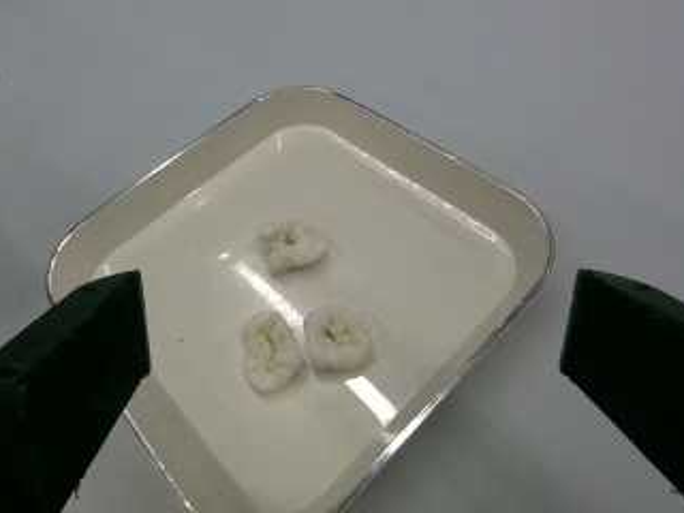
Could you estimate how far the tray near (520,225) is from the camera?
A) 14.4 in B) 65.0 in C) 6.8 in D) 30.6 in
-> C) 6.8 in
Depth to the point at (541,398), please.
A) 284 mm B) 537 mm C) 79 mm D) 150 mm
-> D) 150 mm
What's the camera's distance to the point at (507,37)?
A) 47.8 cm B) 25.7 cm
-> B) 25.7 cm
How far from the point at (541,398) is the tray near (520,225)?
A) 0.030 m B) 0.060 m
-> B) 0.060 m
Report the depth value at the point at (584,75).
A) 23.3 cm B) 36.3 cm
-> A) 23.3 cm
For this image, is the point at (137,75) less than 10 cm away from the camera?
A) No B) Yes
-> A) No
